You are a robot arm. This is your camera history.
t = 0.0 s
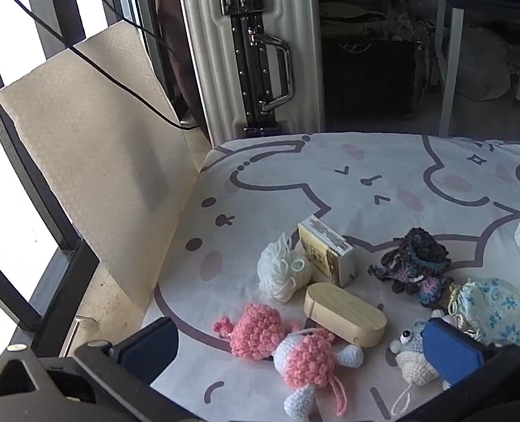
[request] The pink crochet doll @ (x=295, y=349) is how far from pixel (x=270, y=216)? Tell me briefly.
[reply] roughly 24.1 cm
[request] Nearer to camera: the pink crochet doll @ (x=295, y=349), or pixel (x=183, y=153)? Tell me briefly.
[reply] The pink crochet doll @ (x=295, y=349), it seems.
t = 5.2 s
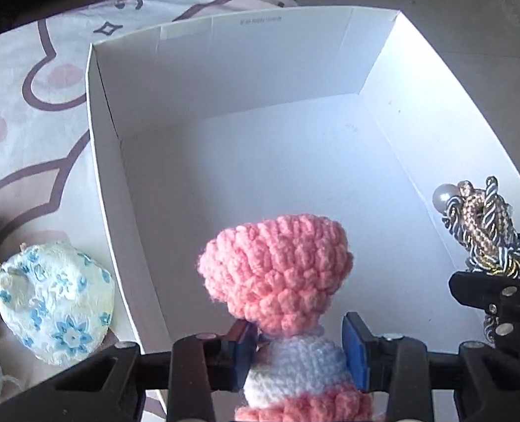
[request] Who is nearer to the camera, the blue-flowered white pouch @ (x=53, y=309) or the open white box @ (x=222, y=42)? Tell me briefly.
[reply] The blue-flowered white pouch sits closer.
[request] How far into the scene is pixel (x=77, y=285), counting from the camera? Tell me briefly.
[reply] Its depth is about 23.6 cm.
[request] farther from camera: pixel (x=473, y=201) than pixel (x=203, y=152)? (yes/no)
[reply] no
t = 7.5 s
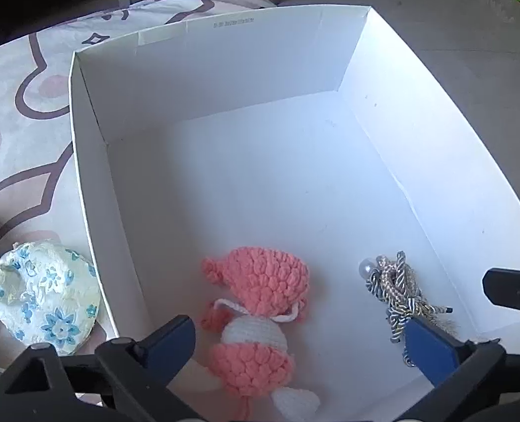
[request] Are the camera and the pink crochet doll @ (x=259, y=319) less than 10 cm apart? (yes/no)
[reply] no
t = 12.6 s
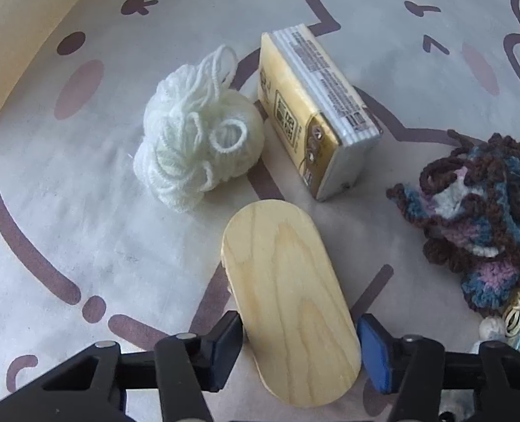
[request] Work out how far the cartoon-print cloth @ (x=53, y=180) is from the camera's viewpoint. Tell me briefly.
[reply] It's roughly 18.9 cm from the lens.
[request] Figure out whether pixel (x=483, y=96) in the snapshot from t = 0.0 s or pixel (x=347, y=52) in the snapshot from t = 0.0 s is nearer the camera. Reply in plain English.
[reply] Pixel (x=347, y=52) in the snapshot from t = 0.0 s, by the look of it.
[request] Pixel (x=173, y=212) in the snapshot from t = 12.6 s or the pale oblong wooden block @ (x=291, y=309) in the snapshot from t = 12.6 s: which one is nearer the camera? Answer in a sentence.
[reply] The closer one is the pale oblong wooden block @ (x=291, y=309) in the snapshot from t = 12.6 s.
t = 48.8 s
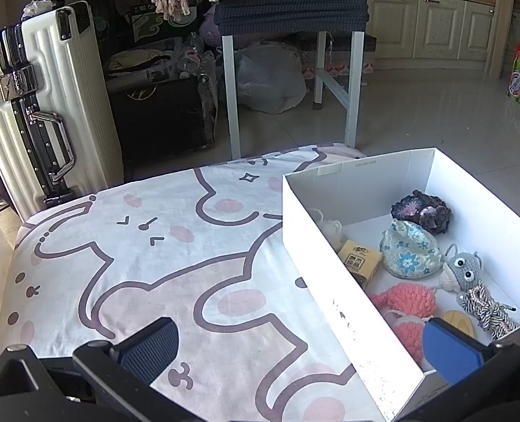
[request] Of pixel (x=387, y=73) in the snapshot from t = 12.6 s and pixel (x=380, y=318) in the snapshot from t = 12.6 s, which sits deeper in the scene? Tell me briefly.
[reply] Pixel (x=387, y=73) in the snapshot from t = 12.6 s.
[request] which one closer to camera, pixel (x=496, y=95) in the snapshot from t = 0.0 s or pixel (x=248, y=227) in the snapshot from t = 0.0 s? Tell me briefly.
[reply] It's pixel (x=248, y=227) in the snapshot from t = 0.0 s.
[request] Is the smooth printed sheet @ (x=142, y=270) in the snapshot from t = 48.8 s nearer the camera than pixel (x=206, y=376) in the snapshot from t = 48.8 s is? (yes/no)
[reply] no
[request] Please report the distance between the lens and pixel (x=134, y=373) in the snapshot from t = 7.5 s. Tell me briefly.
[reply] 7.9 cm, roughly.
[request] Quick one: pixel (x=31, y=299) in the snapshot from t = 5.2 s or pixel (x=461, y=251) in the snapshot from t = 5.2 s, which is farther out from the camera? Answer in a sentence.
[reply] Pixel (x=461, y=251) in the snapshot from t = 5.2 s is the more distant one.
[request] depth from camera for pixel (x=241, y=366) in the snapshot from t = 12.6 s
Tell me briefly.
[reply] About 16.0 cm from the camera.
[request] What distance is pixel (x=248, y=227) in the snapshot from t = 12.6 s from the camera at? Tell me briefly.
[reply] Depth: 15.3 cm.
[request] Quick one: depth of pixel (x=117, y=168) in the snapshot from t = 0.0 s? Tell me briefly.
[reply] It's about 44.8 cm away.
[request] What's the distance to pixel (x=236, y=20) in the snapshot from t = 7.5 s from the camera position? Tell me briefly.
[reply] It's roughly 27.3 cm from the lens.
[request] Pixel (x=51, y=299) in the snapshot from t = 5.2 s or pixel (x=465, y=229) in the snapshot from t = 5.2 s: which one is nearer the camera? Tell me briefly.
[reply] Pixel (x=465, y=229) in the snapshot from t = 5.2 s sits closer.
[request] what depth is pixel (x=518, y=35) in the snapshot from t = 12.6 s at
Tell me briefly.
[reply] Maybe 26.5 cm.
